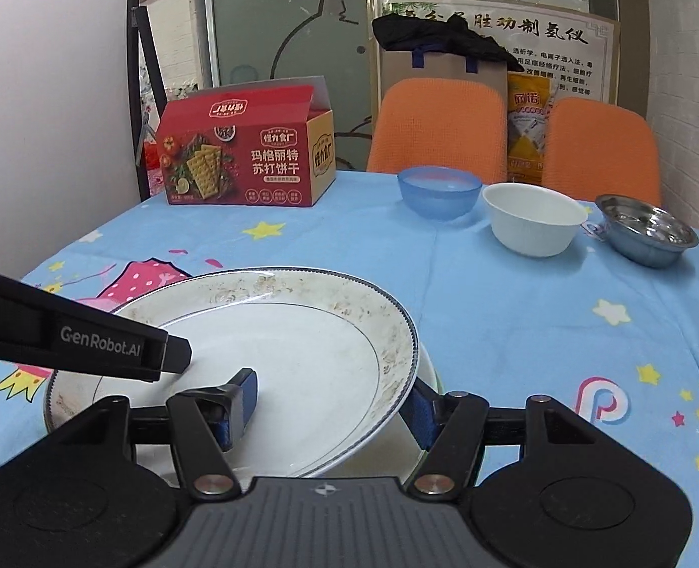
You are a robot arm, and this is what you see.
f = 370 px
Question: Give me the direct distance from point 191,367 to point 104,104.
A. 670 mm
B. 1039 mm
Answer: A

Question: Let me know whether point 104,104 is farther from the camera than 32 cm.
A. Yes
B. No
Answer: A

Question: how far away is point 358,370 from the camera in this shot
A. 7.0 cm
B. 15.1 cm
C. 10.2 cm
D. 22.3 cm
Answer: B

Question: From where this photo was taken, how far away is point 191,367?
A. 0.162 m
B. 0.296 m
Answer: A

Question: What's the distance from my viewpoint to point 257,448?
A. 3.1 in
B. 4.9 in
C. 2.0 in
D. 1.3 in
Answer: B

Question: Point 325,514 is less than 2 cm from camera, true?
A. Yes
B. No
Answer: B

